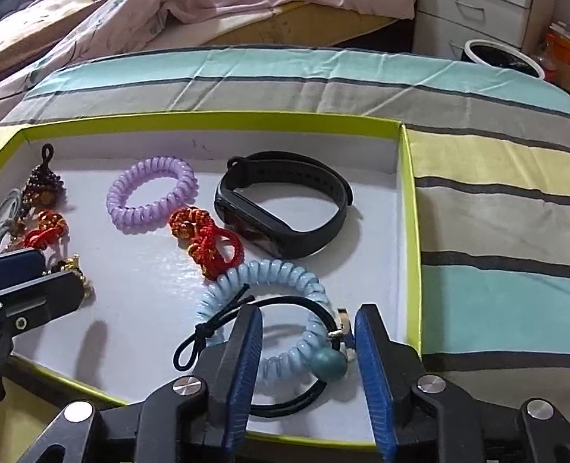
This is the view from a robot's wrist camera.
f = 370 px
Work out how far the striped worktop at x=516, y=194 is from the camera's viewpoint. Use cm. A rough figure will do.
18 centimeters
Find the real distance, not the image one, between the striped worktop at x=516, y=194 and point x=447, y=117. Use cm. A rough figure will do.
8 centimeters
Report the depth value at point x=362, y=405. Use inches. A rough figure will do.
5 inches
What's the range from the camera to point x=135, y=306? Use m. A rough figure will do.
0.16 meters
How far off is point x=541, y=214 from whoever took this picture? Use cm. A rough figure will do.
17 centimeters
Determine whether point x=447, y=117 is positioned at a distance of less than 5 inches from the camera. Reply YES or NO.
NO
